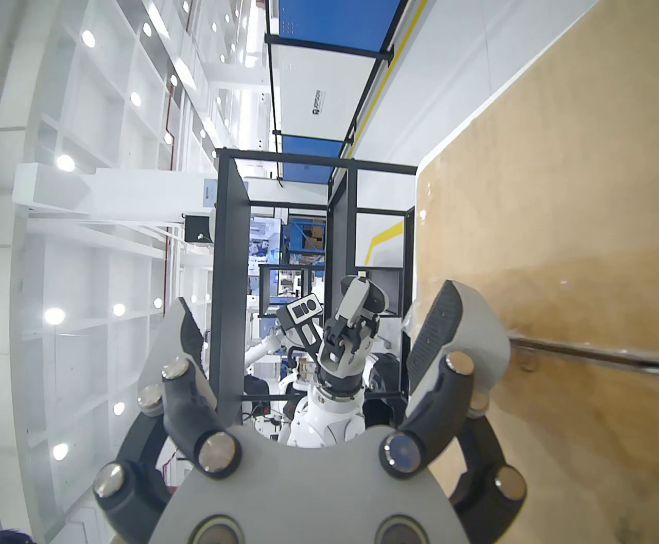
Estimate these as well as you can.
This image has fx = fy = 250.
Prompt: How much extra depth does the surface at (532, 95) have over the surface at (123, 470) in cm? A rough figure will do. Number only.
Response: 3

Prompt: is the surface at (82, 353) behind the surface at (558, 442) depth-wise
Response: yes

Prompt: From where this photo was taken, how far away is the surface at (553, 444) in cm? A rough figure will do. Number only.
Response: 9

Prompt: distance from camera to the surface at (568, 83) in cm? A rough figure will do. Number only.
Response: 8

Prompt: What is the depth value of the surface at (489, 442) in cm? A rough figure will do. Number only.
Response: 7

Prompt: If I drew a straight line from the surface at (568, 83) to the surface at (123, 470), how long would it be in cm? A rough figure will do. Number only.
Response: 19

